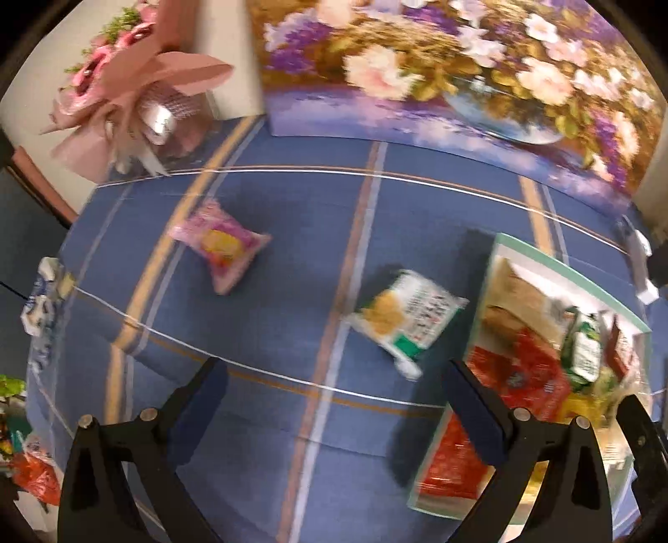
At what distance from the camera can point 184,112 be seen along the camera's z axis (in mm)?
219

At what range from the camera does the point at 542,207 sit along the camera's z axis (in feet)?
0.757

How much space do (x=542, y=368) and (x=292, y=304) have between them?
20.1cm

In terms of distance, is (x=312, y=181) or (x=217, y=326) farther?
(x=312, y=181)

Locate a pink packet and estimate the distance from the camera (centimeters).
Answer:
(221, 247), 20.6 centimeters

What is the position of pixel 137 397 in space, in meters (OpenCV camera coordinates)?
(-0.203, 0.115, 0.188)

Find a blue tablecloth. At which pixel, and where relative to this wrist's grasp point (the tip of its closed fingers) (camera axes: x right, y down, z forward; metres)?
(272, 326), offset (-0.051, -0.001, 0.078)

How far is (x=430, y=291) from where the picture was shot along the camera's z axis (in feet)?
0.592

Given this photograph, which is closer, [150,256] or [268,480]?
[268,480]

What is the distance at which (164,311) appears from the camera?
0.225 m

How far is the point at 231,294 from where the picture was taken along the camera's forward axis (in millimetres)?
225

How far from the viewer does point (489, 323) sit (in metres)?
0.167

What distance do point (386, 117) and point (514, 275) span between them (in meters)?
0.234

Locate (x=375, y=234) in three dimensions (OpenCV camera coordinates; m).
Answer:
(0.039, -0.049, 0.234)

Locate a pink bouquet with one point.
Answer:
(125,92)

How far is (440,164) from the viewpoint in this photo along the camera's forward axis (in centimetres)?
26.8

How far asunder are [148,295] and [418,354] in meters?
0.279

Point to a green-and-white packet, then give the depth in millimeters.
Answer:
[407, 320], 173 millimeters

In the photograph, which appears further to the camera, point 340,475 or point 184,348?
point 184,348

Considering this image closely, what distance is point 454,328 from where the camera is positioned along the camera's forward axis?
19.2 centimetres

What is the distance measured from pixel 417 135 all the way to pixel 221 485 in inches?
16.82
